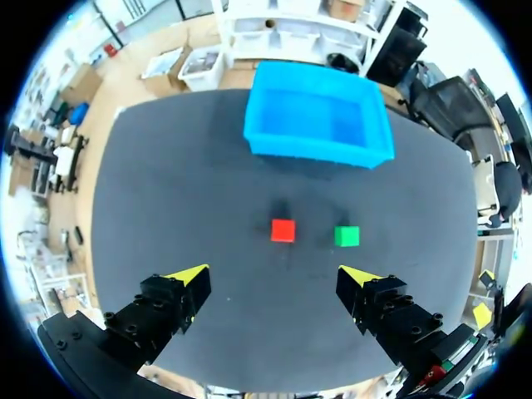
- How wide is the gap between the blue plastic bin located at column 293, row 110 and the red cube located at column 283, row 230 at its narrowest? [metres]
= 0.098
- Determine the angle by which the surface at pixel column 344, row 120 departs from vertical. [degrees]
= 88
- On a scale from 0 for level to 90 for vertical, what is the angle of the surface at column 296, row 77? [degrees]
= 86
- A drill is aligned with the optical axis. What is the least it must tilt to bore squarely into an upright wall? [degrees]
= 82
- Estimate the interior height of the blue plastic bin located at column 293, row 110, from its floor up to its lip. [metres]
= 0.069
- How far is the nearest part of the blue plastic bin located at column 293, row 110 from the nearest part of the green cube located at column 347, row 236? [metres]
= 0.101
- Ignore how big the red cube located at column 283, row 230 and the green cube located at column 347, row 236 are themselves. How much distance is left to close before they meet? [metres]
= 0.069
